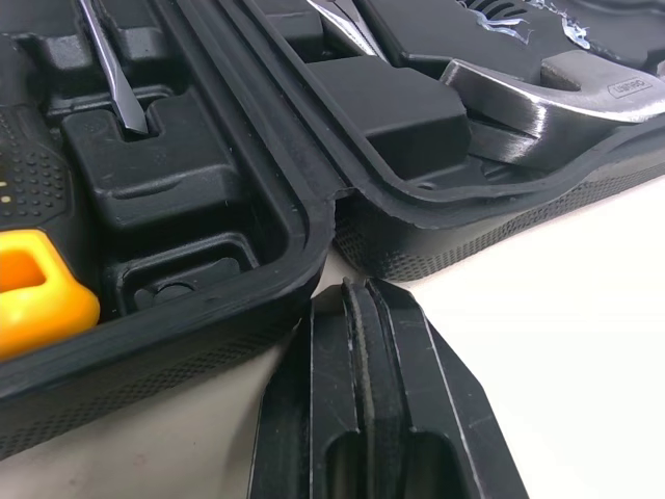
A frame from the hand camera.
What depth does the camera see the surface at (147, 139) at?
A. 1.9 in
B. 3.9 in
B
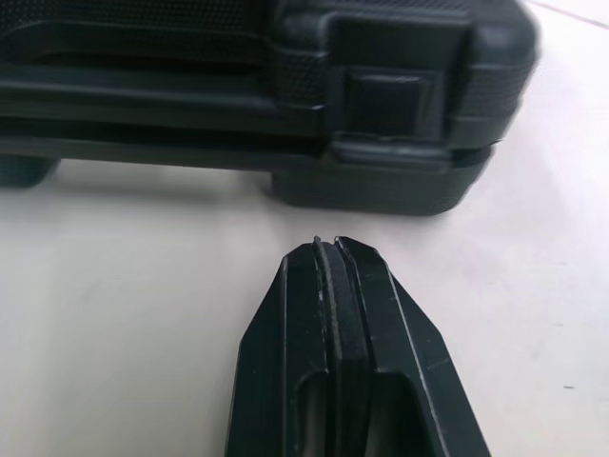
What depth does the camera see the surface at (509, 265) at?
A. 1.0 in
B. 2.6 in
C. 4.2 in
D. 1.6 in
C
